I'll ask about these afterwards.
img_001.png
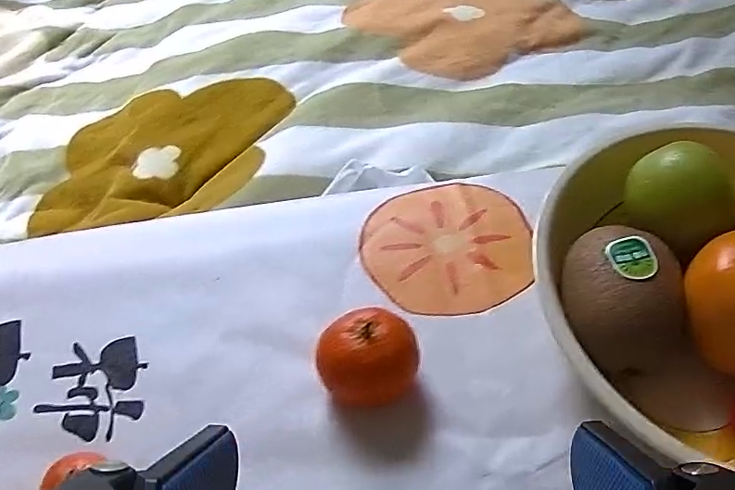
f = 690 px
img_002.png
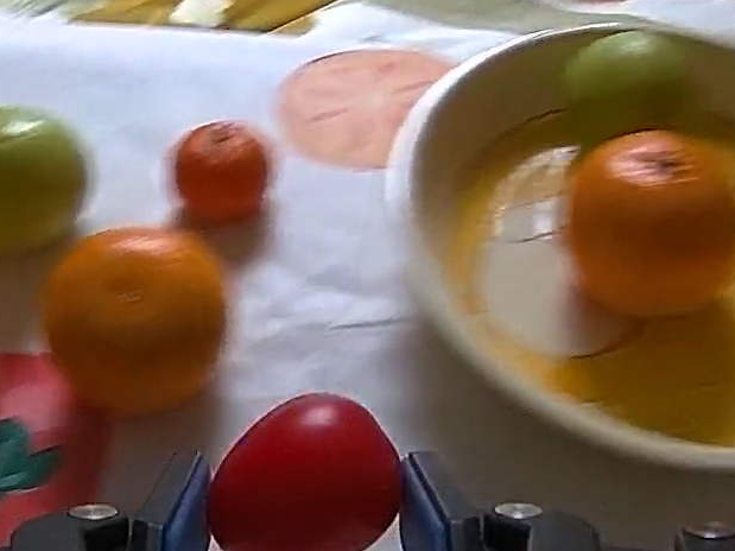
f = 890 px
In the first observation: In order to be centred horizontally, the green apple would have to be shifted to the left.
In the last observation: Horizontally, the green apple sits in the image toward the left.
